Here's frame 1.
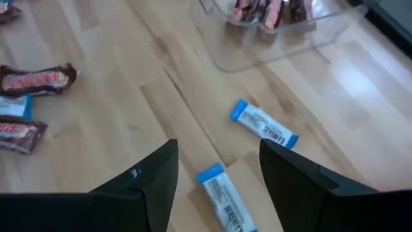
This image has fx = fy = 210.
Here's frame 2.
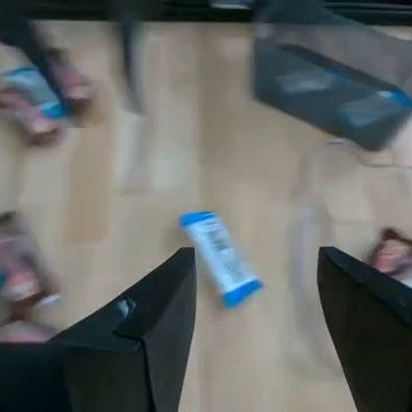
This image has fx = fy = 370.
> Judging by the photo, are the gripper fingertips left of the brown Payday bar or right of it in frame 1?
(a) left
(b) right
(b) right
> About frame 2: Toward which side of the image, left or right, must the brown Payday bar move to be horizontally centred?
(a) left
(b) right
(a) left
